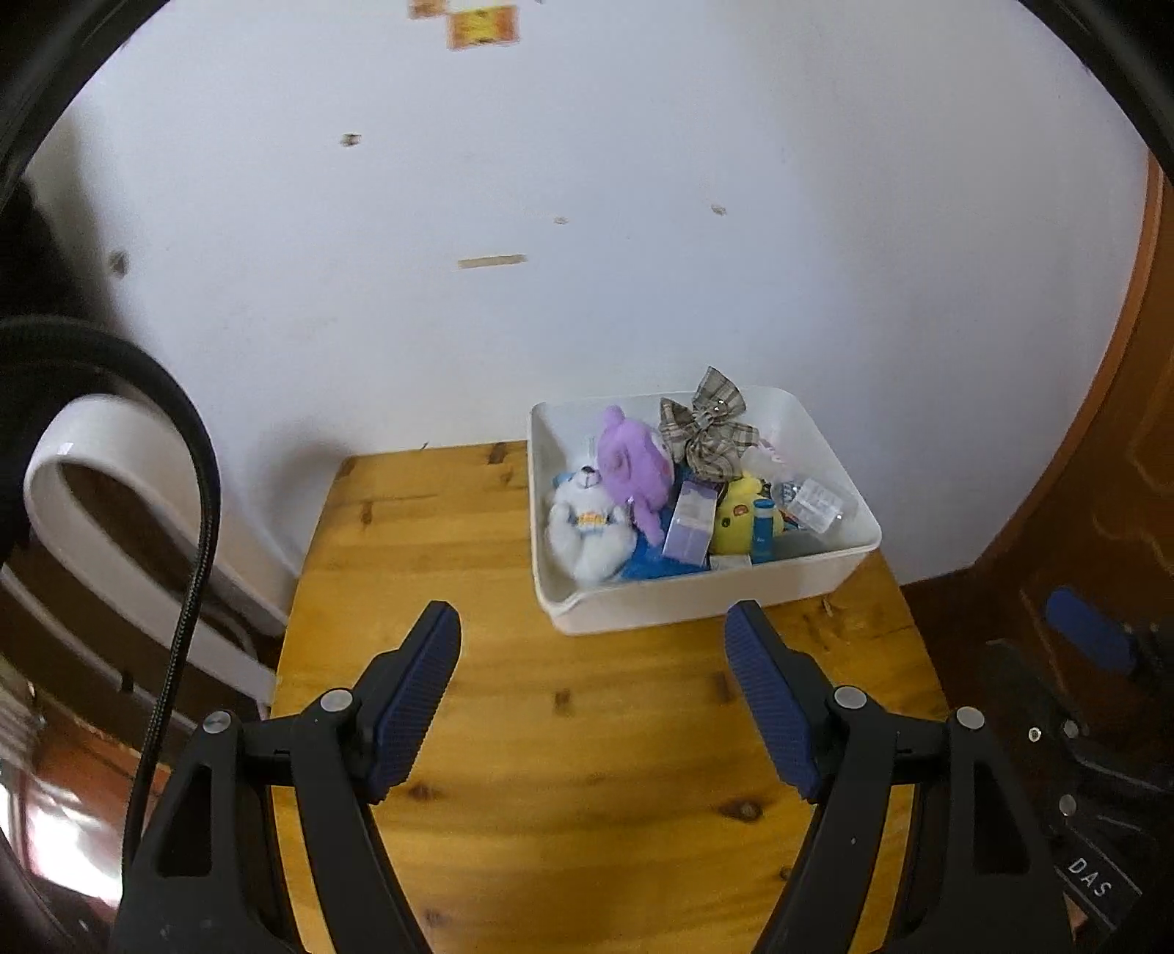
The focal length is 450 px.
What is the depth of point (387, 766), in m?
0.065
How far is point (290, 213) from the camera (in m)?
0.312
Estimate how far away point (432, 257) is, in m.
0.369
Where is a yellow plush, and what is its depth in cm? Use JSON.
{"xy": [738, 523], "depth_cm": 38.0}
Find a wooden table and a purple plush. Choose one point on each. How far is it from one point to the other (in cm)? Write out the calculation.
Wooden table: at (588, 771), depth ~ 28.3 cm
Purple plush: at (633, 467), depth ~ 37.1 cm
Offset in the image plane ~ 22.7 cm
Depth offset = 37.1 - 28.3 = 8.8 cm
Straight-line distance = sqrt(offset in the image plane**2 + depth offset**2) = sqrt(22.7**2 + 8.8**2) = 24.3 cm
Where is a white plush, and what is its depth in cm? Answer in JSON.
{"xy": [588, 523], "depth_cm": 38.1}
